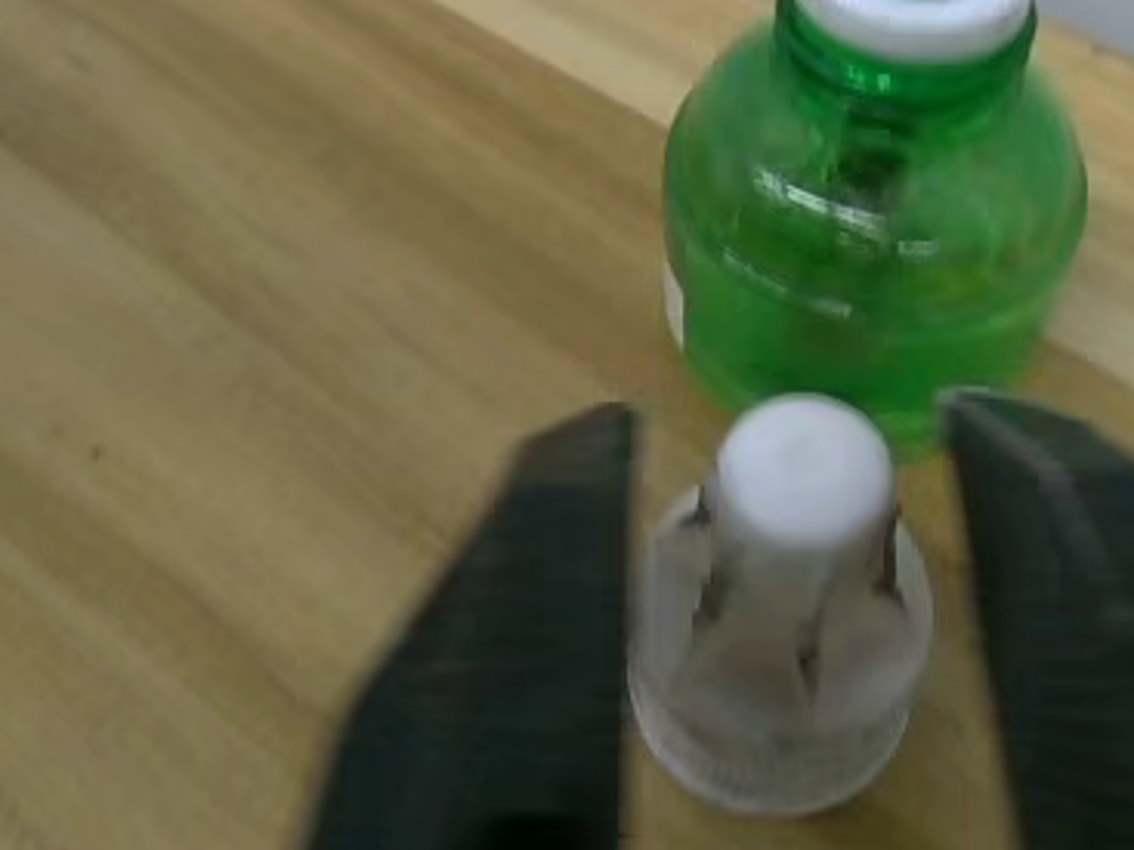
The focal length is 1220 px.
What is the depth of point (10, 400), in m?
0.141
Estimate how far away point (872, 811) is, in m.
0.112
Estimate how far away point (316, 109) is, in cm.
17.2
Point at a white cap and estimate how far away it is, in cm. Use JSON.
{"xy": [804, 483], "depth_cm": 8.9}
